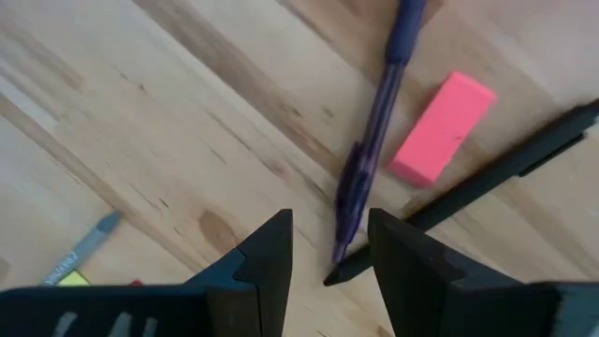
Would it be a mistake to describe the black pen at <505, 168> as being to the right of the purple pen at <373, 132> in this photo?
No.

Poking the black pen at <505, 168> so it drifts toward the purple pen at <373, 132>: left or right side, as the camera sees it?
Right.

